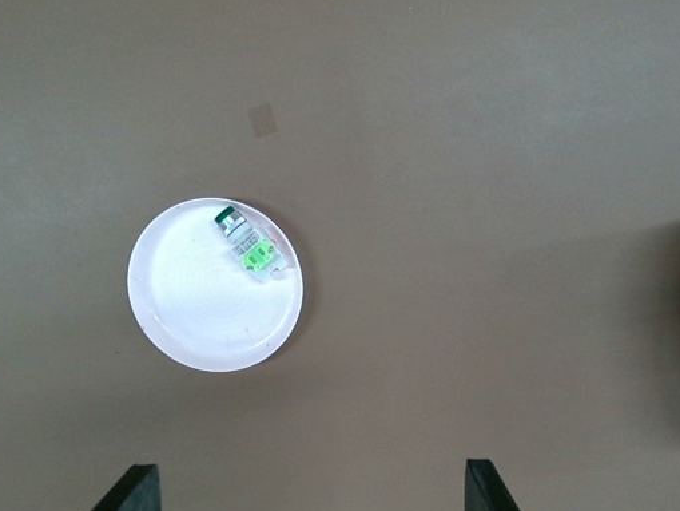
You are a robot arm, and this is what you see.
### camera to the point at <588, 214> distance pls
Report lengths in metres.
about 0.528 m

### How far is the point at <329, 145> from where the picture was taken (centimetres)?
about 53.2 cm

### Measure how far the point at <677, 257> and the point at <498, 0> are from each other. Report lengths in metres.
about 0.318 m

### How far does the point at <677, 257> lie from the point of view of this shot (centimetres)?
about 52.9 cm

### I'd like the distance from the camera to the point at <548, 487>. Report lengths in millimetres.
about 567 mm

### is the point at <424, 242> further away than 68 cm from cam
no

